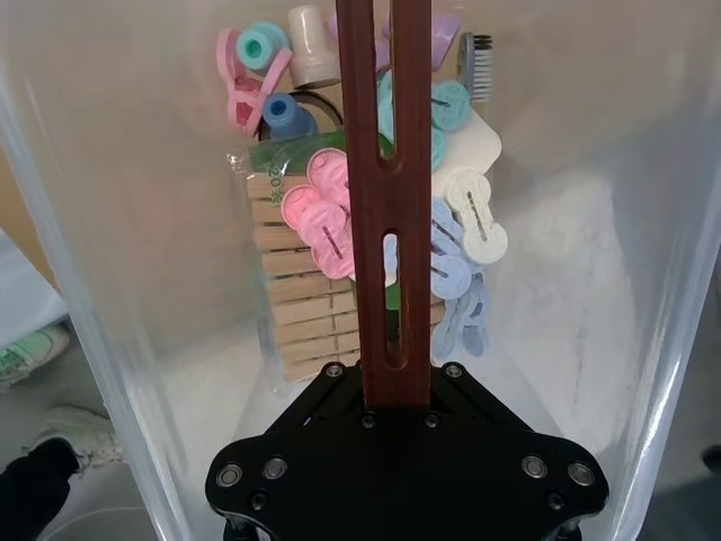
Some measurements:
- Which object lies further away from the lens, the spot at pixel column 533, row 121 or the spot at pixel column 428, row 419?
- the spot at pixel column 533, row 121
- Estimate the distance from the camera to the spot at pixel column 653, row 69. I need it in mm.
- 354 millimeters
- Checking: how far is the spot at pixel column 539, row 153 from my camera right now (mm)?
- 382 millimeters
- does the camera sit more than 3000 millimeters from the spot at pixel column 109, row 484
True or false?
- false
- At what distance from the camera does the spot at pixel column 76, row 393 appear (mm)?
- 1101 millimeters
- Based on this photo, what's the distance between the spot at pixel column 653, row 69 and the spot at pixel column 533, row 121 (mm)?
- 100 millimeters
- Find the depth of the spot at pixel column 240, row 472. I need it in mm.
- 108 millimeters
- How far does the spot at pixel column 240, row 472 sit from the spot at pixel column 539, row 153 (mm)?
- 364 millimeters
